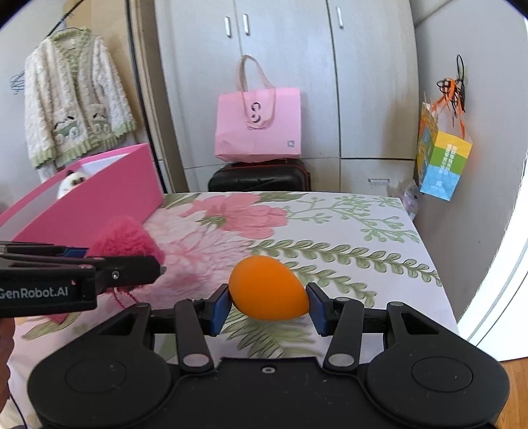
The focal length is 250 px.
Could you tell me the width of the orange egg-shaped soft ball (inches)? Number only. 1.7
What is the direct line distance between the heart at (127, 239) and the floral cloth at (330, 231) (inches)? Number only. 8.6
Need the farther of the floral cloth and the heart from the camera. floral cloth
